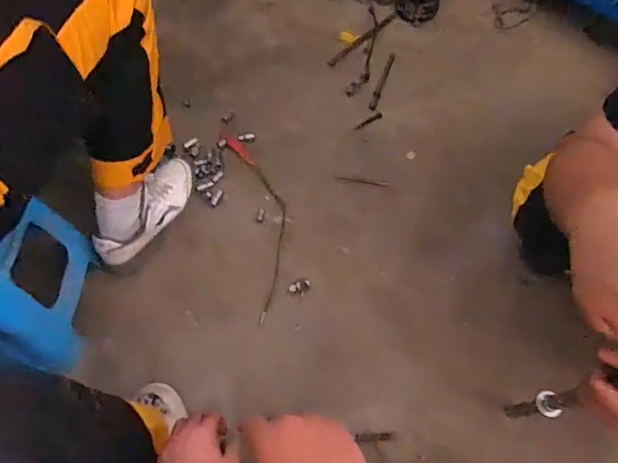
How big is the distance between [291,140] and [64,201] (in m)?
0.588

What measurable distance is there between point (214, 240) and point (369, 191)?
40.6 centimetres

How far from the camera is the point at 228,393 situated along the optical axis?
3.237ft

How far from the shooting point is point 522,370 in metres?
0.949

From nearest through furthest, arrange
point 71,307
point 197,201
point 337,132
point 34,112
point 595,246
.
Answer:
1. point 595,246
2. point 34,112
3. point 71,307
4. point 197,201
5. point 337,132

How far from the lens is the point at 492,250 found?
1.084m

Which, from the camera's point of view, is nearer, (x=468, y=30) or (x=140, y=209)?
(x=140, y=209)

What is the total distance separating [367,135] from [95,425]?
955 mm

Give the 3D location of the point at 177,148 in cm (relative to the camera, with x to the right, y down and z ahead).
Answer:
(-31.9, -20.1, 118.8)

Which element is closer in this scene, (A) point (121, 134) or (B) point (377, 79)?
(A) point (121, 134)

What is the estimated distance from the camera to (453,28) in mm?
1414

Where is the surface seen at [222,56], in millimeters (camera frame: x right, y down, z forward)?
(-243, -491, 1366)

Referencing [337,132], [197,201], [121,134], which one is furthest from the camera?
[337,132]

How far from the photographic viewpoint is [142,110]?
35.08 inches

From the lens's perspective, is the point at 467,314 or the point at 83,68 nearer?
the point at 83,68

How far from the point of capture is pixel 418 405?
100.8cm

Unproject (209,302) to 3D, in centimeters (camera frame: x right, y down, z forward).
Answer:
(-20.6, 14.8, 102.2)

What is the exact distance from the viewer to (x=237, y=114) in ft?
4.242

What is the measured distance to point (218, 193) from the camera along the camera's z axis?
1149 millimetres

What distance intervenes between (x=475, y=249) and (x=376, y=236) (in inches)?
9.05

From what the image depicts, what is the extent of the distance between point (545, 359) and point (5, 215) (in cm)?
97.7

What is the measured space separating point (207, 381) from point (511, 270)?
67.3 centimetres

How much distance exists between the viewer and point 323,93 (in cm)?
133.2
